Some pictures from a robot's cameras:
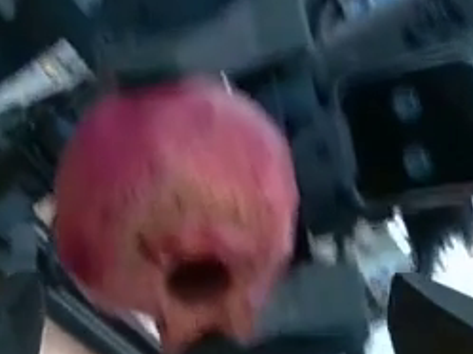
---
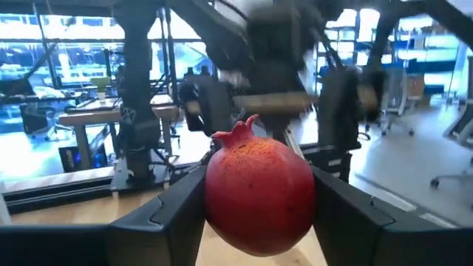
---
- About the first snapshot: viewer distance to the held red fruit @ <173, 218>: 9.5 cm
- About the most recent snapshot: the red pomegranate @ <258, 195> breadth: 4.5 cm
